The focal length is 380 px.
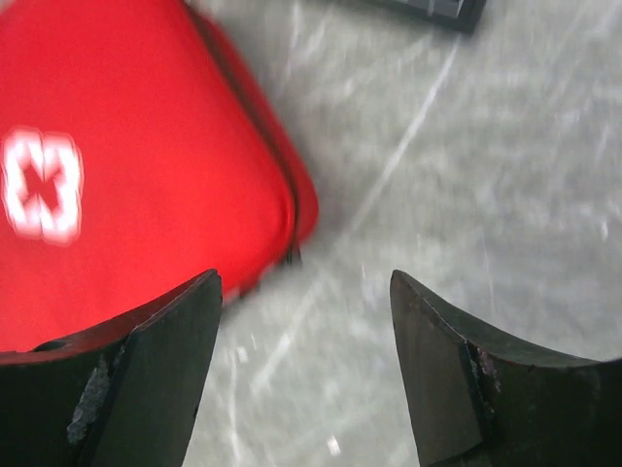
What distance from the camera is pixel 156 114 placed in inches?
8.23

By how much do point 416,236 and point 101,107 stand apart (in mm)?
224

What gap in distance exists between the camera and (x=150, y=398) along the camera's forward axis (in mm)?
91

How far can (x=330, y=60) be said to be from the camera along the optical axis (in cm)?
29.2

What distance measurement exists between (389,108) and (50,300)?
262 mm

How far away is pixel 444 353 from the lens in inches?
3.50

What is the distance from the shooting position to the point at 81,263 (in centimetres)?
22.6

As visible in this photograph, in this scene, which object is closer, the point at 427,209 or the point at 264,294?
the point at 427,209

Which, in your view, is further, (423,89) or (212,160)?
(423,89)

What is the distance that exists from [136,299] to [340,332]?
15.4 cm

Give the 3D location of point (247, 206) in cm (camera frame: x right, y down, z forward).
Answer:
(-3.9, -1.3, 20.8)

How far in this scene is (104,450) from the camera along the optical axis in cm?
7.4

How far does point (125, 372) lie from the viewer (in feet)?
0.260

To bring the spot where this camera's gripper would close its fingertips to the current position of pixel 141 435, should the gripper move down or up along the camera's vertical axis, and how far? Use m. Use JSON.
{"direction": "down", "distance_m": 0.028}

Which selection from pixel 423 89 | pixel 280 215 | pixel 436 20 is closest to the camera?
pixel 280 215

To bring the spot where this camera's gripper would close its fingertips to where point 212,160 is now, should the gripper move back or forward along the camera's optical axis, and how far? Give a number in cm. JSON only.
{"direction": "forward", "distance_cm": 5.9}

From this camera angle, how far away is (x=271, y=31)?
11.68 inches

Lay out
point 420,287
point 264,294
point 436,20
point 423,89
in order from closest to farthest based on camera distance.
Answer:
point 420,287, point 436,20, point 423,89, point 264,294

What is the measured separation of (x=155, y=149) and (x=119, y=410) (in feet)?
0.541

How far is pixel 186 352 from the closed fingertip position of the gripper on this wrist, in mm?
52

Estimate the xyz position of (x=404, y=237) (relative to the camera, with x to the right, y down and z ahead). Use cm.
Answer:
(6.6, 0.5, 29.3)

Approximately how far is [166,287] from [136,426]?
144 millimetres

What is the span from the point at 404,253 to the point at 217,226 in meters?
0.149

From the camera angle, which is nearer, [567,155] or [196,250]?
[196,250]

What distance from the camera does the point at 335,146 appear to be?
0.970ft

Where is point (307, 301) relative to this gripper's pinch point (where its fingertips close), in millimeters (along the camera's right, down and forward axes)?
(-4, 37, 158)

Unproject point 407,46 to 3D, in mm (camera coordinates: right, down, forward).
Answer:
(66, -138, 283)
